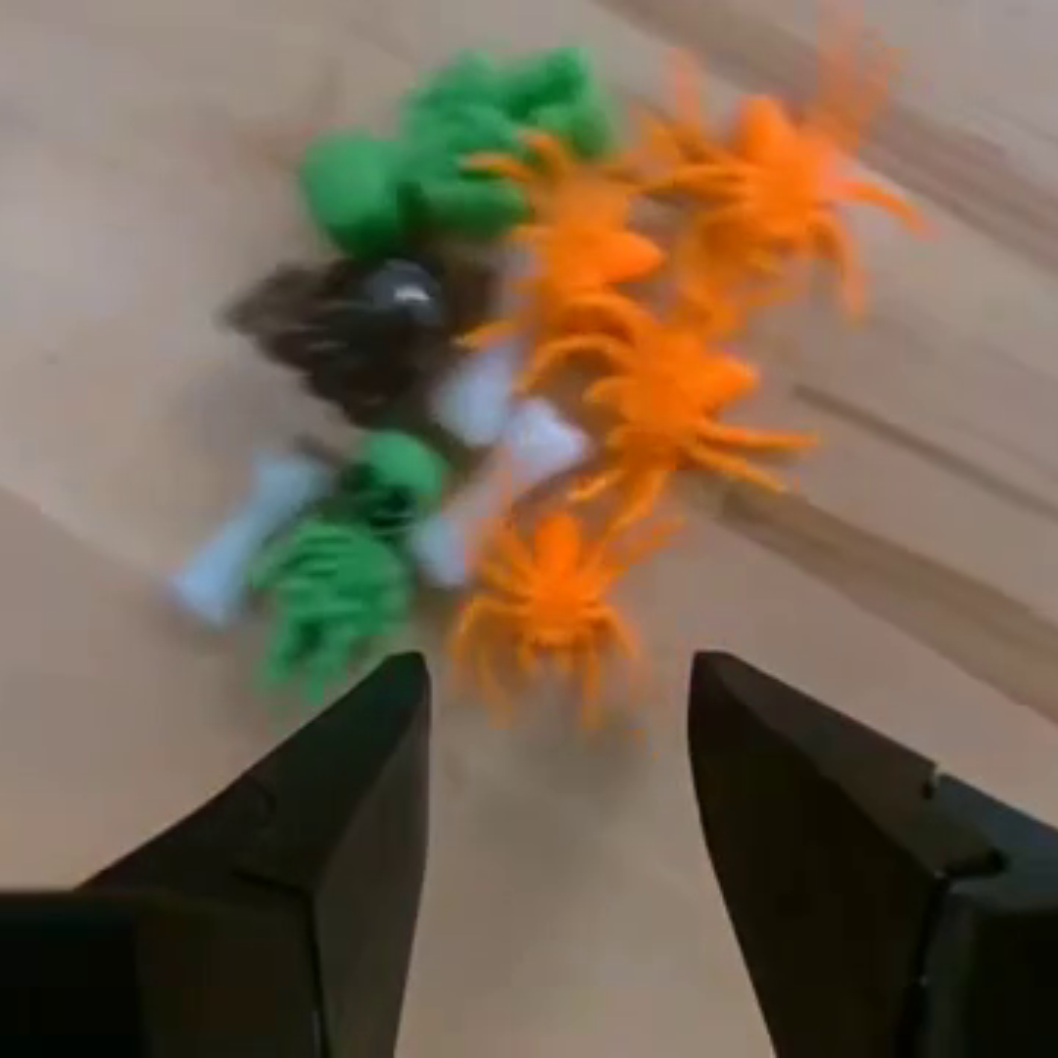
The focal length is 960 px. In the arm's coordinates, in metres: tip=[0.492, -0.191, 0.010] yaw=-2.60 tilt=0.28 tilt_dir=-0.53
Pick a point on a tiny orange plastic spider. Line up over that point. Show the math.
Tiny orange plastic spider: at (545, 598)
Where the gripper would land: (577, 670)
Gap right in the picture ~ -0.004 m
Gap up in the picture ~ 0.009 m
Picture right, in the arm's axes = (cos(yaw), sin(yaw)) = (cos(-2.60), sin(-2.60)) = (-0.857, -0.516)
Picture up, in the arm's axes = (-sin(yaw), cos(yaw)) = (0.516, -0.857)
Move = gap right * picture right + gap up * picture up = -0.004 * (-0.857, -0.516) + 0.009 * (0.516, -0.857) = (0.008, -0.006) m
Goal = tip + move = (0.492, -0.191) + (0.008, -0.006) = (0.500, -0.197) m
Length of the move = sqrt(0.008**2 + (-0.006)**2) = 0.010 m
Already lined up (within 0.02 m)? 0.010 < 0.02, so yes
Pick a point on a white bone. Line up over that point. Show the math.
White bone: at (292, 483)
Where the gripper would land: (577, 670)
Gap right in the picture ~ -0.034 m
Gap up in the picture ~ 0.023 m
Picture right, in the arm's axes = (cos(yaw), sin(yaw)) = (cos(-2.60), sin(-2.60)) = (-0.857, -0.516)
Picture up, in the arm's axes = (-sin(yaw), cos(yaw)) = (0.516, -0.857)
Move = gap right * picture right + gap up * picture up = -0.034 * (-0.857, -0.516) + 0.023 * (0.516, -0.857) = (0.041, -0.002) m
Goal = tip + move = (0.492, -0.191) + (0.041, -0.002) = (0.533, -0.193) m
Length of the move = sqrt(0.041**2 + (-0.002)**2) = 0.041 m
Already lined up (within 0.02 m)? 0.041 >= 0.02, so no
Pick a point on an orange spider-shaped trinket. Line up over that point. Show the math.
Orange spider-shaped trinket: at (774, 177)
Where the gripper would land: (577, 670)
Gap right in the picture ~ 0.021 m
Gap up in the picture ~ 0.056 m
Picture right, in the arm's axes = (cos(yaw), sin(yaw)) = (cos(-2.60), sin(-2.60)) = (-0.857, -0.516)
Picture up, in the arm's axes = (-sin(yaw), cos(yaw)) = (0.516, -0.857)
Move = gap right * picture right + gap up * picture up = 0.021 * (-0.857, -0.516) + 0.056 * (0.516, -0.857) = (0.011, -0.059) m
Goal = tip + move = (0.492, -0.191) + (0.011, -0.059) = (0.503, -0.250) m
Length of the move = sqrt(0.011**2 + (-0.059)**2) = 0.060 m
Already lined up (within 0.02 m)? 0.060 >= 0.02, so no
